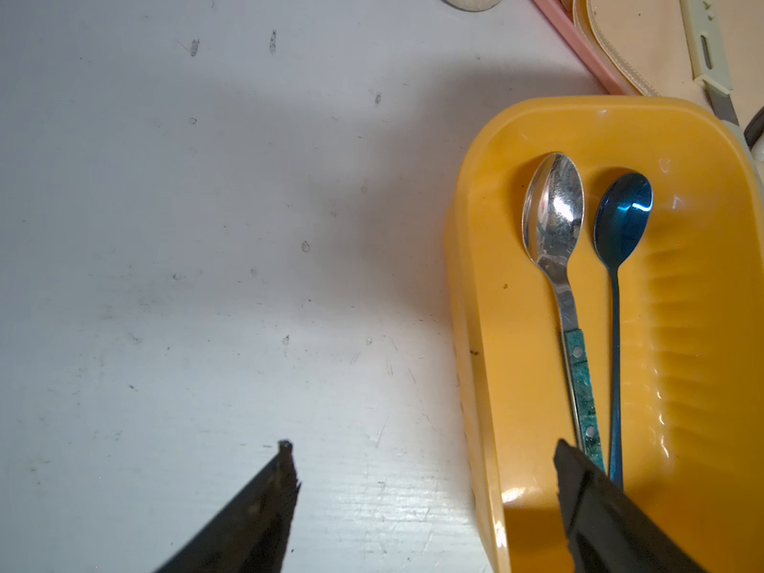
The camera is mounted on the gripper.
### Where is the spoon located at column 624, row 211 vertically relative to where my hand is pointing, in the wrist camera image (centimeters)? Round it.
up: 3 cm

### To center the gripper on the spoon located at column 624, row 211, go left or right?
right

### Is the gripper going to be short of the spoon located at column 624, row 211 even after moving 29 cm in the direction it points? Reply YES or NO.
NO

